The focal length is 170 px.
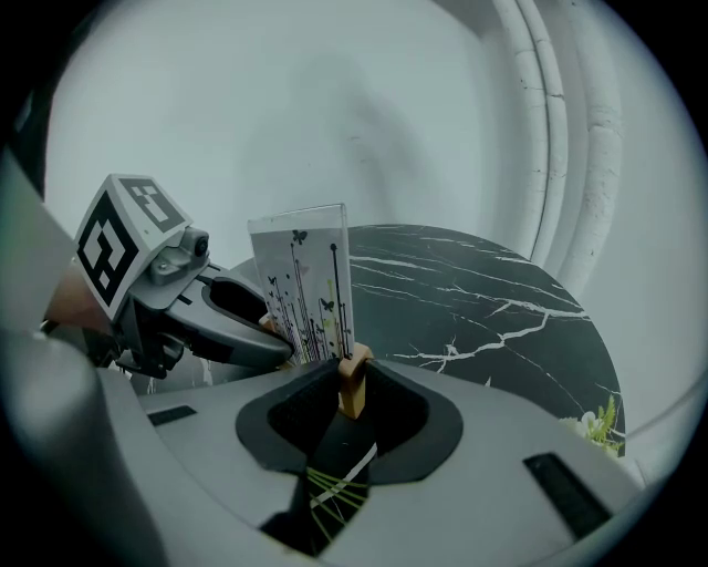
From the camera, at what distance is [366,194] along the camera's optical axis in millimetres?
518

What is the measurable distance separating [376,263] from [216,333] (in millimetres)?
275

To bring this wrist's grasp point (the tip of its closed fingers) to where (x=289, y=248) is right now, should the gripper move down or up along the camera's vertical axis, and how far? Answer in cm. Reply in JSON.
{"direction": "up", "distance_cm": 7.5}

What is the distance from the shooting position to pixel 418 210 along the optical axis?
565mm

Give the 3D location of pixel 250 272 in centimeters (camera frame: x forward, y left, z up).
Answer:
(39.3, 27.0, 2.3)

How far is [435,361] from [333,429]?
0.107m

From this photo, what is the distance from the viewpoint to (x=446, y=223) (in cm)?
60.1

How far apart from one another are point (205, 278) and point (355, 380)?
157 millimetres

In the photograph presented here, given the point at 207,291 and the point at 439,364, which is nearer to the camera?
the point at 207,291

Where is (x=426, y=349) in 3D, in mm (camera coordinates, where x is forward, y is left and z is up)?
(153, -72, -67)

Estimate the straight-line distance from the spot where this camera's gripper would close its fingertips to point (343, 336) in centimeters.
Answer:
1.7

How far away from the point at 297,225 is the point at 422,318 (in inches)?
6.52

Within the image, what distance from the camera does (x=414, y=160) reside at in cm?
47.2

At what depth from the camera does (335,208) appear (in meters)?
0.082

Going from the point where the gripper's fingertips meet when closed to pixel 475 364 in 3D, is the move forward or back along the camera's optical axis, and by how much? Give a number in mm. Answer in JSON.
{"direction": "forward", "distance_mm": 19}

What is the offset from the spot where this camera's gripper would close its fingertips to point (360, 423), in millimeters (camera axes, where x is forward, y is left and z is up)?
(0, -11, -57)

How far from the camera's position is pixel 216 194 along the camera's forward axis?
0.421 metres

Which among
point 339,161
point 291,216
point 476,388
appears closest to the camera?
point 476,388

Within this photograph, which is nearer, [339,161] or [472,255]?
[472,255]

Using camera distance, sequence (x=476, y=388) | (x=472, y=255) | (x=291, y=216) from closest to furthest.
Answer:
(x=476, y=388)
(x=291, y=216)
(x=472, y=255)

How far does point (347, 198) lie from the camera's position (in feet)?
1.701

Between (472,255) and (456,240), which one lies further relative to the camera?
(456,240)

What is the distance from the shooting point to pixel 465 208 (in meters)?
0.579

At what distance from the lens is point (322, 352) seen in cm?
11.7

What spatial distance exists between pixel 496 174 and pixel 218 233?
3.647 ft

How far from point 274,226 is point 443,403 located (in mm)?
139

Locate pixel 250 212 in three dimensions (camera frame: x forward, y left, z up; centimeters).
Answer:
(47.9, 34.6, 23.2)
